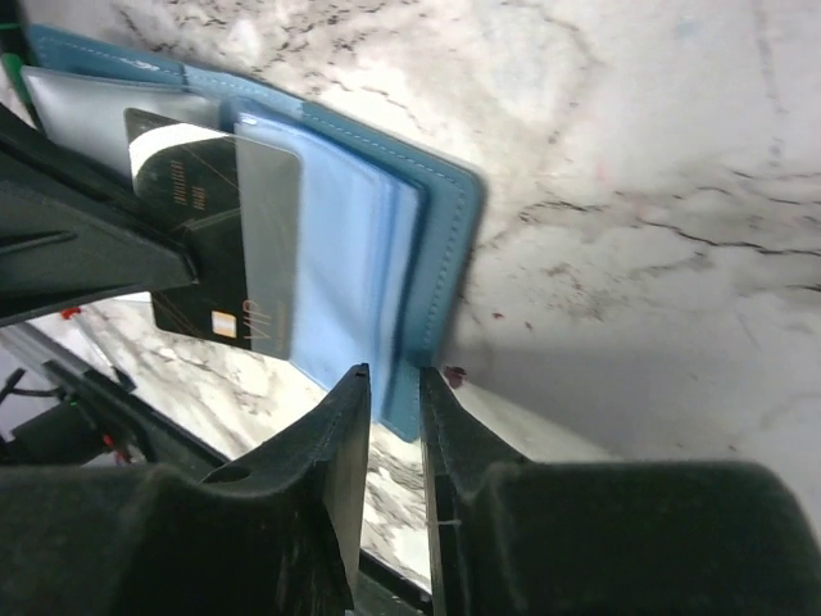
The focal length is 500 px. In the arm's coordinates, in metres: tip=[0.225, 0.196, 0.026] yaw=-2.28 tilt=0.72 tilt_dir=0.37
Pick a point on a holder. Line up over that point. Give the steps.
Holder: pixel (443, 230)
Spot straight below the gripper: (417, 359)
Offset right in the image ~ 0.008 m
Offset up in the image ~ 0.045 m
Image right, in the arm's axes = (cos(yaw), sin(yaw)) = (cos(-2.28), sin(-2.28)) = (-0.651, -0.759)
Image up, in the arm's axes = (-sin(yaw), cos(yaw)) = (0.759, -0.651)
Move = offset right * image right + offset up * image up = 0.008 * (-0.651, -0.759) + 0.045 * (0.759, -0.651) = (0.029, -0.035) m
Target = tip + move = (0.225, 0.196) + (0.029, -0.035) = (0.254, 0.161) m
Length of the move = sqrt(0.029**2 + (-0.035)**2) = 0.045 m
Already lined up (within 0.02 m)? 0.045 >= 0.02, so no
